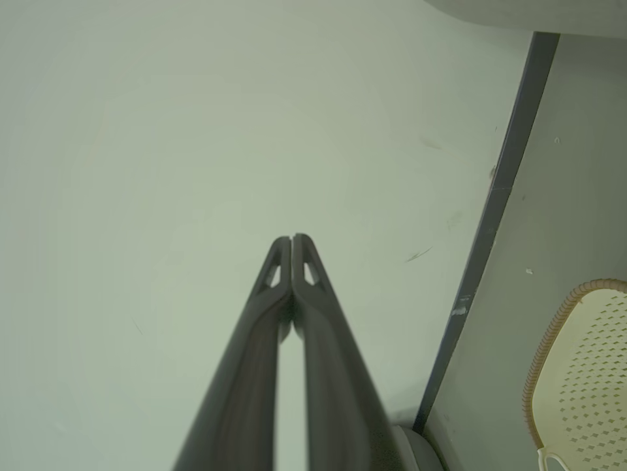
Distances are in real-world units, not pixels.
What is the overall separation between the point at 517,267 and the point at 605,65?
0.360 metres

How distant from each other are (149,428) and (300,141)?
96.1cm

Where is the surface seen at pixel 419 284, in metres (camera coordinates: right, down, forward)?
(0.242, 0.114, 0.778)

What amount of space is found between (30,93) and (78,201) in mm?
172

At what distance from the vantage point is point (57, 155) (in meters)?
0.448

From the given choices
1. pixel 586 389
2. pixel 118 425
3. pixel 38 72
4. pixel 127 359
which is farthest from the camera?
pixel 118 425

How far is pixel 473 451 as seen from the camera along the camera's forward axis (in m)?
0.900

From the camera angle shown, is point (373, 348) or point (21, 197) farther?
point (373, 348)

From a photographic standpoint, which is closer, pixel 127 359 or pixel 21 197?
pixel 21 197

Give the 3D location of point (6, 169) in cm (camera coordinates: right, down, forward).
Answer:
(-46.9, -10.2, 44.1)

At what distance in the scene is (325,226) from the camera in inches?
24.78

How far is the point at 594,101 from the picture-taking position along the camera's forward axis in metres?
0.480

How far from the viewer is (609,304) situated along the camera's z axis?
0.382 m

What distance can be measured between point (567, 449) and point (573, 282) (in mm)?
245

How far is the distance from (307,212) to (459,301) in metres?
0.473

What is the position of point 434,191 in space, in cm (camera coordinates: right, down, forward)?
(22.4, -8.1, 63.3)

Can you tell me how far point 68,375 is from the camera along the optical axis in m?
0.726

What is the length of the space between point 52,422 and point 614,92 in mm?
1392

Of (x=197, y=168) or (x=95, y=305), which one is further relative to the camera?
(x=95, y=305)

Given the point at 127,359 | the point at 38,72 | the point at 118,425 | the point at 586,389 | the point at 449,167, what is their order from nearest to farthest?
the point at 38,72, the point at 586,389, the point at 449,167, the point at 127,359, the point at 118,425

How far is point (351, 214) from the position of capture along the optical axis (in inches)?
24.64

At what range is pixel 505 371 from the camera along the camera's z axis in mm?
747

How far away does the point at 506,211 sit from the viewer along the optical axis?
2.241 feet
